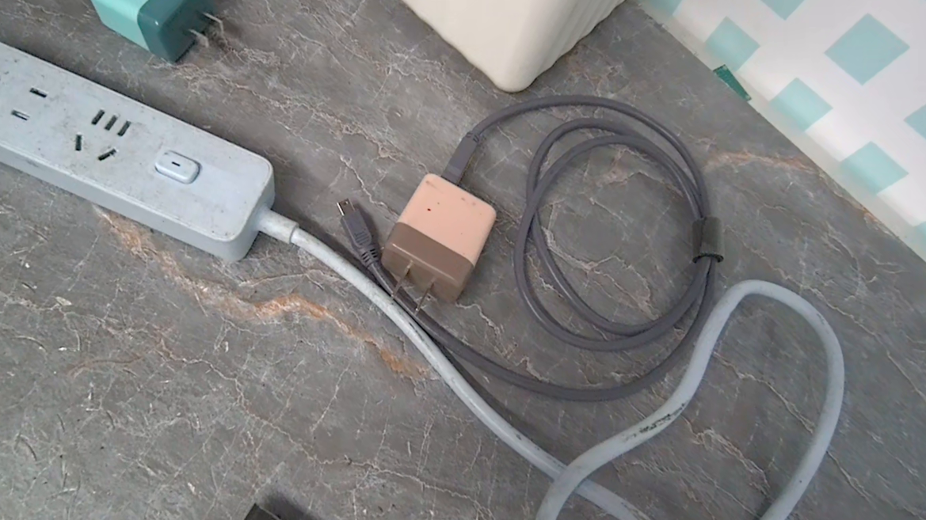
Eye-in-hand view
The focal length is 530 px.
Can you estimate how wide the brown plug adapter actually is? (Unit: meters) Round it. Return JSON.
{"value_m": 0.04}
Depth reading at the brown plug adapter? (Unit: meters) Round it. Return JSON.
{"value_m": 0.25}
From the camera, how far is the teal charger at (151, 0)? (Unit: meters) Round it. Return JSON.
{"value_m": 0.27}
